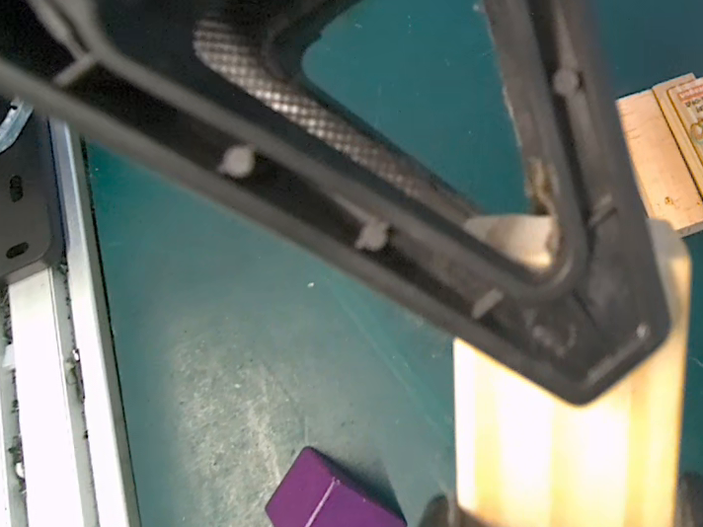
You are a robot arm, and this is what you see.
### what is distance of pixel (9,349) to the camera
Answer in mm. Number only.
397

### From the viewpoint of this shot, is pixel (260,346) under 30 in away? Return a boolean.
True

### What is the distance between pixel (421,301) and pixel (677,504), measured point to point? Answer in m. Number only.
0.044

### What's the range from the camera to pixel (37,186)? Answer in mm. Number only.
410

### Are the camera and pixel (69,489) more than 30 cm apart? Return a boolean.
True

